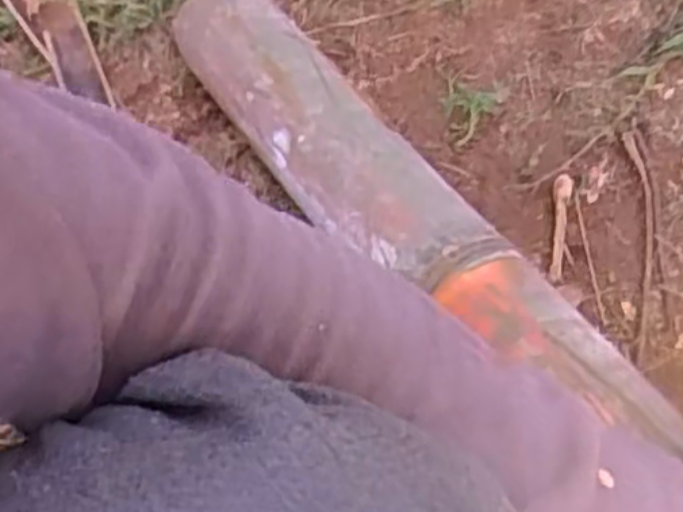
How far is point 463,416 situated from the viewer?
0.309 metres

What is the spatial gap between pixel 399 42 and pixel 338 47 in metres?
0.053

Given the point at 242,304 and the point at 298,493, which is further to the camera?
the point at 242,304

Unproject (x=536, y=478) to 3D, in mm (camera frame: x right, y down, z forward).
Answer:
(65, 75, 308)

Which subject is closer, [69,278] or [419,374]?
[69,278]

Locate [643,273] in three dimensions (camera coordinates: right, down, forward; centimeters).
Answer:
(21.8, 1.3, 66.1)

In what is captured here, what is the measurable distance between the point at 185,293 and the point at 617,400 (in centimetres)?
23.9

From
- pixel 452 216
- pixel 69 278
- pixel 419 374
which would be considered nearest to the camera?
pixel 69 278

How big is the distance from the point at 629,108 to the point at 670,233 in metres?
0.119

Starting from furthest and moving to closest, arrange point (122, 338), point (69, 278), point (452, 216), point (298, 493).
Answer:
point (452, 216) > point (122, 338) > point (69, 278) > point (298, 493)

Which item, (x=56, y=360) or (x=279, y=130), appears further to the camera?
(x=279, y=130)

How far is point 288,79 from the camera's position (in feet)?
2.182

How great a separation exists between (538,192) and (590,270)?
75mm

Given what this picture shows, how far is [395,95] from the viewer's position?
31.06 inches

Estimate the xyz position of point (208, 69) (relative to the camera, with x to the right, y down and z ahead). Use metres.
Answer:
(-0.098, -0.139, 0.713)

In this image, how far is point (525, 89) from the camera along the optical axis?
77.0 cm

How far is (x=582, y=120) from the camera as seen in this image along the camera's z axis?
2.412ft

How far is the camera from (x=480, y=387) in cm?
31.9

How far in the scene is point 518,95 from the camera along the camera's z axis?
76.8 cm

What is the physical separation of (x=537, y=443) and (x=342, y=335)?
8.2 cm

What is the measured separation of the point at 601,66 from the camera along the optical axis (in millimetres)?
773

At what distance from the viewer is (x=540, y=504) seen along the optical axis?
304 mm

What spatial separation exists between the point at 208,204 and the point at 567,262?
0.455 metres
